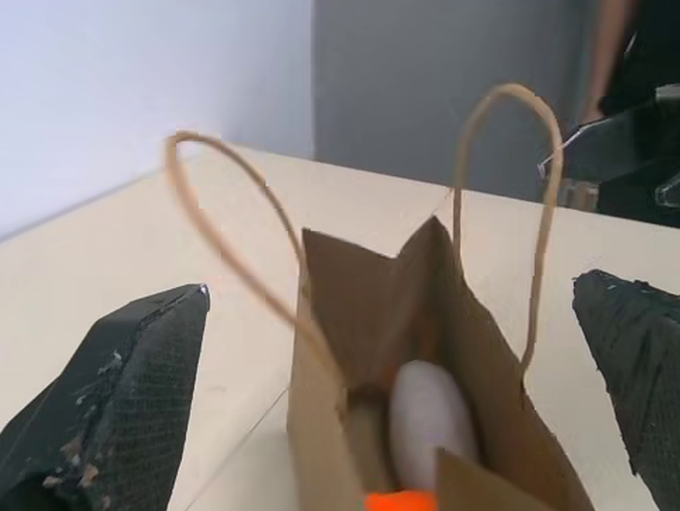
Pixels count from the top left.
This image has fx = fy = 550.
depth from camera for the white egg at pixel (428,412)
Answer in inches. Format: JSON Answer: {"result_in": 11.4}
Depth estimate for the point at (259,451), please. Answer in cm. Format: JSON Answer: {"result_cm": 34.3}
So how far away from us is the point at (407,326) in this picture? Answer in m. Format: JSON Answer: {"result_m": 0.316}
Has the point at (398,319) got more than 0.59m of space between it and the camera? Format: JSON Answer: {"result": false}
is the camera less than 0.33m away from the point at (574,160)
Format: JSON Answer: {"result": true}
